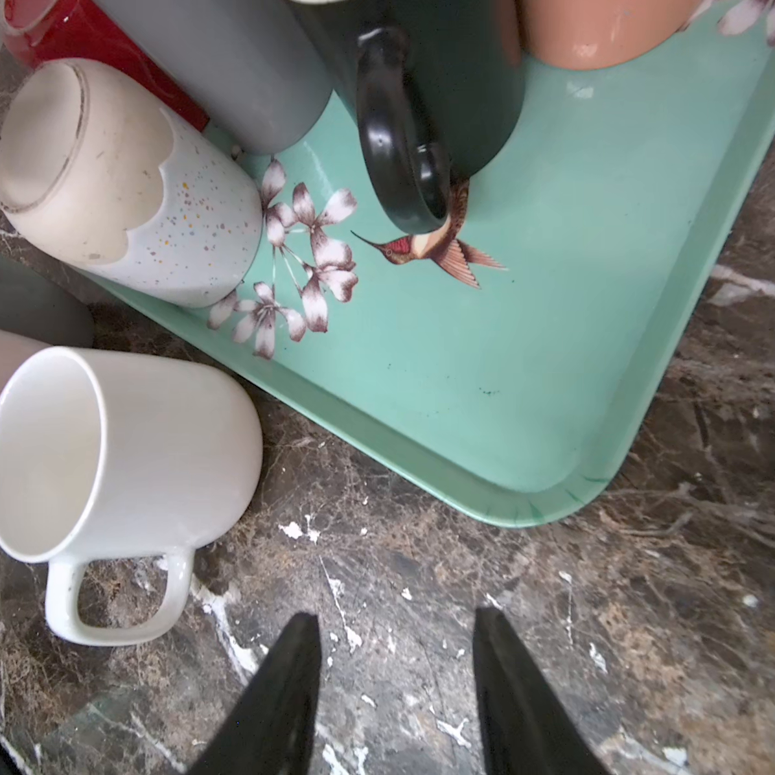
Prompt: When the white mug at 122,449 is spotted before the black mug at 425,60 during a straight side-to-side glance across the photo, toward which side, right or left, is the glance moving?
Response: right

Prompt: After rotating the photo 90 degrees clockwise, is the white mug at 122,449 higher or lower than the black mug at 425,60?
Response: higher

